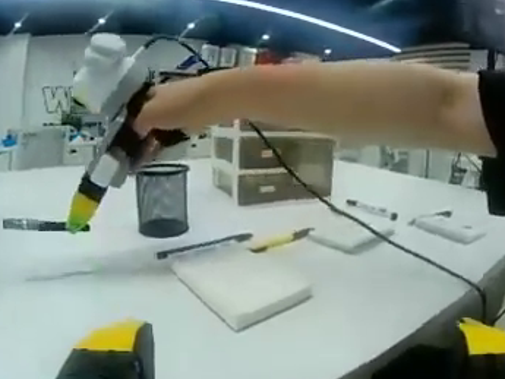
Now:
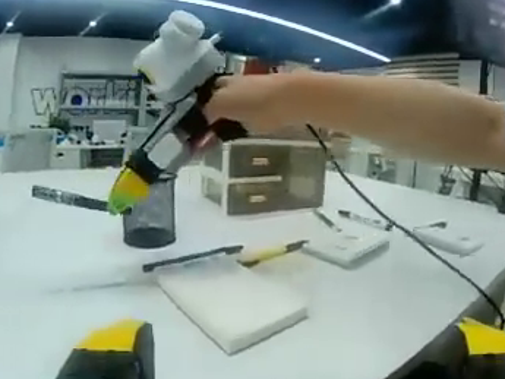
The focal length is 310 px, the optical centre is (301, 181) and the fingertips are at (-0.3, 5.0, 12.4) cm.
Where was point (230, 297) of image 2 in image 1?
[238, 280]
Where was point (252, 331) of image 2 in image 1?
[258, 310]
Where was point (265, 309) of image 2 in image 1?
[271, 291]
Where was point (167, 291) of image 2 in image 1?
[179, 276]
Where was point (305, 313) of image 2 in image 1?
[309, 294]
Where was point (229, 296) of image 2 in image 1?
[237, 279]
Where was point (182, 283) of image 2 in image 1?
[193, 268]
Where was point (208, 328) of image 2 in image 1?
[217, 308]
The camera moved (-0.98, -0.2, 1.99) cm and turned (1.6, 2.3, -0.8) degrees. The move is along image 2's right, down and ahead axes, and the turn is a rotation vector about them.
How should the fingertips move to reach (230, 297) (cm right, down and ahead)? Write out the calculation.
Same point in image 1: (238, 280)
Lens distortion: small
Without the rotation = (238, 280) rotated by (-1.6, -2.3, 0.8) degrees = (223, 290)
Parallax in x = 223 - 230 = -7 px, too small to triangulate
Estimated depth ≈ 25.9 cm
Right of the camera ≈ -6.4 cm
Down from the camera ≈ 10.4 cm
Offset = (right, down, depth) - fingertips = (-6.4, 10.4, 25.9) - (-0.3, 5.0, 12.4) = (-6.1, 5.4, 13.5) cm
Would the fingertips close on that exact spot? no
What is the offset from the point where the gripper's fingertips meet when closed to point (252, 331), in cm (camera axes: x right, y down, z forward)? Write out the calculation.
Same point in image 1: (258, 310)
Lens distortion: too large to triangulate
Estimated depth ≈ 21.5 cm
Right of the camera ≈ -3.8 cm
Down from the camera ≈ 11.4 cm
Offset = (right, down, depth) - fingertips = (-3.8, 11.4, 21.5) - (-0.3, 5.0, 12.4) = (-3.5, 6.4, 9.1) cm
Would the fingertips close on that exact spot? no
